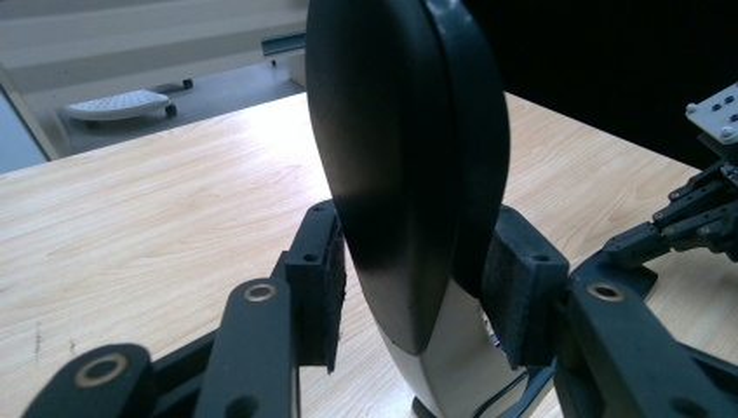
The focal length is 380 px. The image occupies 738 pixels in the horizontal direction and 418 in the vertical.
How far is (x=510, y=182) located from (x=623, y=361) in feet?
1.332

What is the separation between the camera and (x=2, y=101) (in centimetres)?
108.7

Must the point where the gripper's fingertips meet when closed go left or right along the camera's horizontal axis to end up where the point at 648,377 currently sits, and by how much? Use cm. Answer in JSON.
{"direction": "right", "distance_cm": 2.7}

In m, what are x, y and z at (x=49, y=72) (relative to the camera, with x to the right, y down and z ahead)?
(-0.971, -0.414, 1.136)

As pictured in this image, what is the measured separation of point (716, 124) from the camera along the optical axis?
23.9 centimetres

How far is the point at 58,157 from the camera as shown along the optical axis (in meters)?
1.258

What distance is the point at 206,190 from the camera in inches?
16.39

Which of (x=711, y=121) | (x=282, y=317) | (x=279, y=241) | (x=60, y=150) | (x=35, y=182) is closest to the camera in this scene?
(x=282, y=317)

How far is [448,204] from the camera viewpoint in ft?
0.219

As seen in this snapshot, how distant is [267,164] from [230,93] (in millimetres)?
1760

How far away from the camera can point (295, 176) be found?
17.28 inches

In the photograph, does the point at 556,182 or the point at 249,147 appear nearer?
the point at 556,182

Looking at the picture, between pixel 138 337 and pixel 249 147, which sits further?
pixel 249 147

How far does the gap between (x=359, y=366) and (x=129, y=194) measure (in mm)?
321

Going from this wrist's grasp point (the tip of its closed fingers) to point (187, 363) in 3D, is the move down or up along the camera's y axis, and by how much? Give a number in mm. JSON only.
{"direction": "down", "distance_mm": 19}

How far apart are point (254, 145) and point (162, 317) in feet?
0.856

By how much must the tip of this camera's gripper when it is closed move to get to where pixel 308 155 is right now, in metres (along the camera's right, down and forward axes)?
(-0.086, -0.074, 0.361)

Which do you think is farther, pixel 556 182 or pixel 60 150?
pixel 60 150

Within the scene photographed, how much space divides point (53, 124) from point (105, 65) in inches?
16.97

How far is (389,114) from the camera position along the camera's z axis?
6.2 cm

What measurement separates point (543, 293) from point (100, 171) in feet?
1.691

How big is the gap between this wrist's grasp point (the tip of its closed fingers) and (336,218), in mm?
25

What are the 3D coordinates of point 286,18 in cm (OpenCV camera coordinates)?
(-33.4, -76.3, 150.4)

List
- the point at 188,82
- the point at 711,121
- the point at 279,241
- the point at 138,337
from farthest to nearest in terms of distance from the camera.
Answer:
the point at 188,82 → the point at 279,241 → the point at 138,337 → the point at 711,121

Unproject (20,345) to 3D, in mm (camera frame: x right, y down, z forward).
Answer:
(-255, 100, 274)

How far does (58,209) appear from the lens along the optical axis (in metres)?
0.391

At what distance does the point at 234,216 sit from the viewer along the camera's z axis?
38.5 cm
